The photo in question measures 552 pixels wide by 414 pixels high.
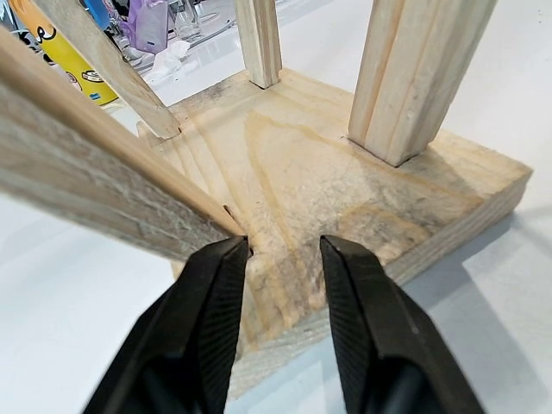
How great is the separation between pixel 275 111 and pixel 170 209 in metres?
0.140

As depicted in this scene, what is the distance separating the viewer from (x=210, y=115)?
0.211 metres

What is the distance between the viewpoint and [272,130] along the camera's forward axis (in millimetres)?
176

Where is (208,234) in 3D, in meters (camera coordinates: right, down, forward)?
(-0.027, 0.003, 0.098)

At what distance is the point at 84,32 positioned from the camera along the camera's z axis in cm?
15.9

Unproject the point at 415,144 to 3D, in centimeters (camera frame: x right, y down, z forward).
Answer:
(6.1, -3.7, 12.0)

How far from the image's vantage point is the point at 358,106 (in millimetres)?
130

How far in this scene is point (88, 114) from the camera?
0.238 ft

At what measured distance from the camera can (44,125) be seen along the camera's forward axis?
0.207ft

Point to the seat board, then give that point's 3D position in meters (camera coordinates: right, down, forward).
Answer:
(294, 165), at (0.007, -0.033, 0.144)

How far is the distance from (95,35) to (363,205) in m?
0.199

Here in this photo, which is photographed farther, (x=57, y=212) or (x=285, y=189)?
(x=285, y=189)

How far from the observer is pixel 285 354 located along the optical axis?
0.330ft

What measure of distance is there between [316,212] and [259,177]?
0.044m

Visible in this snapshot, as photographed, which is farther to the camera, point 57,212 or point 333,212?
point 333,212

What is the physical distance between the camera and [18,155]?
0.061 metres

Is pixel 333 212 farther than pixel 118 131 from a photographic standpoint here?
Yes

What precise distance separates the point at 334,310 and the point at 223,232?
0.170 ft
